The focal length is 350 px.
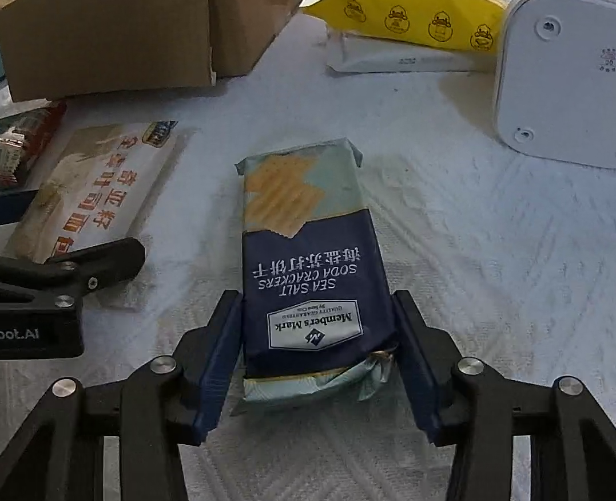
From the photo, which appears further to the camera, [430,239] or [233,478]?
[430,239]

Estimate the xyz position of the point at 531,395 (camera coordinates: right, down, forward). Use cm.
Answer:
(5.4, 3.8, 6.9)

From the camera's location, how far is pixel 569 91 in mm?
113

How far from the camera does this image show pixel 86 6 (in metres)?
0.176

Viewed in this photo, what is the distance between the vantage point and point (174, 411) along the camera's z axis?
0.071 meters

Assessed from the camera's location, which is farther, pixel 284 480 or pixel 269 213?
pixel 269 213

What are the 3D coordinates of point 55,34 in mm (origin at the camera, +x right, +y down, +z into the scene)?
(-212, -168, 193)

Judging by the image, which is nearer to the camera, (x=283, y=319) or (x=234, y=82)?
(x=283, y=319)

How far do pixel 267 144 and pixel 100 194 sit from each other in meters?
0.097

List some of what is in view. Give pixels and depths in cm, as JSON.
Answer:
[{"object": "yellow wipes pack", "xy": [411, 8], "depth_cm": 17.6}, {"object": "blue soda cracker pack", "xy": [309, 265], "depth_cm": 12.1}]

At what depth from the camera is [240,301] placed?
11.6cm

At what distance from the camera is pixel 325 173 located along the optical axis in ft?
0.471

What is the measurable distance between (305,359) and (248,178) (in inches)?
3.30

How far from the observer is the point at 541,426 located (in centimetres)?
6.4

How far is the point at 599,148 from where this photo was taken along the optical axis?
0.429ft

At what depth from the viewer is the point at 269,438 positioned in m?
0.108

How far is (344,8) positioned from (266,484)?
255 mm

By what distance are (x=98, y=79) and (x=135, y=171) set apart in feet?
0.418
